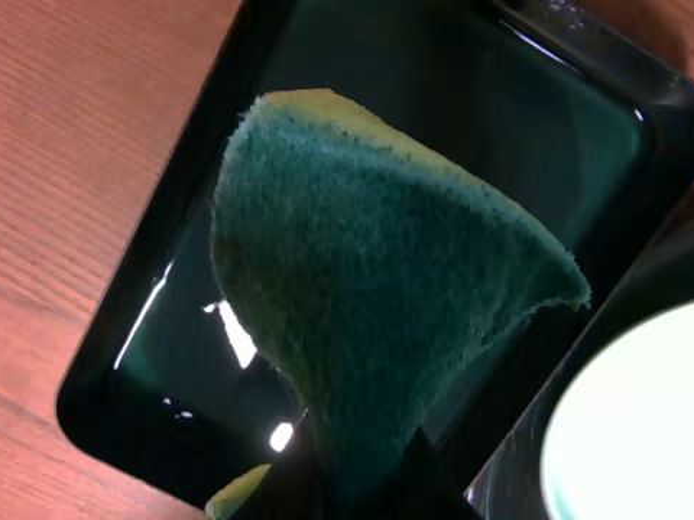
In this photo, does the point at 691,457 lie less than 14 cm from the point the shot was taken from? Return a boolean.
false
